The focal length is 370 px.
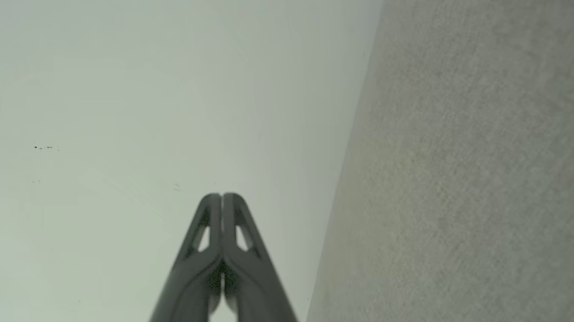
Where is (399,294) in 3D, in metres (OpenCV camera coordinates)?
(0.078, 0.095, 0.266)

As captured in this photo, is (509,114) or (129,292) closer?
(509,114)

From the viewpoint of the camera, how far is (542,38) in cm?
16.9

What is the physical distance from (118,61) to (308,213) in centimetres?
47.2

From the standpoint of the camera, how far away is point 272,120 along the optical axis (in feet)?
2.131

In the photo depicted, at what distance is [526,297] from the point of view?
0.559 feet

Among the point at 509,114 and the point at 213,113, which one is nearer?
the point at 509,114

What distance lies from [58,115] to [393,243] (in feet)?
1.898

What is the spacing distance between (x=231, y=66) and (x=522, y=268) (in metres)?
0.500

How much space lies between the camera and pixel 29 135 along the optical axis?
1.911ft

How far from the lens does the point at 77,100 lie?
0.570 m

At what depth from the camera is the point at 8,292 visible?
76.8 cm

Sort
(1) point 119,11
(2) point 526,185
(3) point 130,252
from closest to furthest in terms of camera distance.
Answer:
(2) point 526,185 < (1) point 119,11 < (3) point 130,252

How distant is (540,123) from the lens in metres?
0.169

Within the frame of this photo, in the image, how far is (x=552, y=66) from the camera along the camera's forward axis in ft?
0.540

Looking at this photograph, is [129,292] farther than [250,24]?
Yes

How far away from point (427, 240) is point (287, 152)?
46.3 centimetres

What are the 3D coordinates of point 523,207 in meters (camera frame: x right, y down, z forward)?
(0.102, 0.021, 0.174)

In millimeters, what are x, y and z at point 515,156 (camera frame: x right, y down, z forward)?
(101, -2, 179)

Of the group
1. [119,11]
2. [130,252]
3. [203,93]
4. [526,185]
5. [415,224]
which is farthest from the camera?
[130,252]

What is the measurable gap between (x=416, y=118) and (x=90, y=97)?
52.9cm

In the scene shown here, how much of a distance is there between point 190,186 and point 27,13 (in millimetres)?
397

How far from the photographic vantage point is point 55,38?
51.5 centimetres
